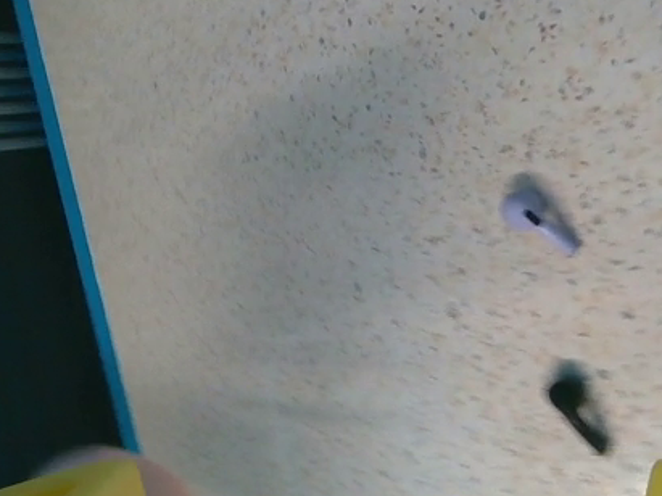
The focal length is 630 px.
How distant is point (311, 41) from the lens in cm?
31.9

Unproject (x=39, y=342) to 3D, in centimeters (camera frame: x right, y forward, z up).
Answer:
(-30.1, 67.7, -9.8)

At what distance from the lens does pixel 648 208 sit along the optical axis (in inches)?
7.98

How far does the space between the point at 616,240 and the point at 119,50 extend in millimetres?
412

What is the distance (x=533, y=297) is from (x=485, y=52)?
0.320 ft

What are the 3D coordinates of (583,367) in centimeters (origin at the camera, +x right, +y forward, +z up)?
(9.7, 23.3, -4.6)

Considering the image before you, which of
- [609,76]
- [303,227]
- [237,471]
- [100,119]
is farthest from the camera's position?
[100,119]

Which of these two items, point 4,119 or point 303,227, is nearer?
point 303,227

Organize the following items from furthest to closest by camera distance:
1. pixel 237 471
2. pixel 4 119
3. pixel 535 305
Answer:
pixel 4 119 → pixel 237 471 → pixel 535 305

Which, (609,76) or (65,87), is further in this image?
(65,87)

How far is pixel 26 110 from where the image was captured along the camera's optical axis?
692 mm

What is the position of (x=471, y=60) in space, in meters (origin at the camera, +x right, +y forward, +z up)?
(0.056, 0.247, 0.074)

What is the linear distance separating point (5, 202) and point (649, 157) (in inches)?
25.34

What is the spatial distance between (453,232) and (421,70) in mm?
71

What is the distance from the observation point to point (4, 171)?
67.4 centimetres

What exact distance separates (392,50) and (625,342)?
157 millimetres

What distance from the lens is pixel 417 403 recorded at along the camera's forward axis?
1.016 feet

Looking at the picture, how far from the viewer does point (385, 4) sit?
0.277 metres

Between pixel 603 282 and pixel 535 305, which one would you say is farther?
pixel 535 305

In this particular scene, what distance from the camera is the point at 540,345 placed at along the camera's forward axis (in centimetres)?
24.7

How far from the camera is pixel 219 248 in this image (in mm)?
434

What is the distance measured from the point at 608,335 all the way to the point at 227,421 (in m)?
0.326

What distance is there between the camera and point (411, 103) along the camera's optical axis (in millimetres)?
276
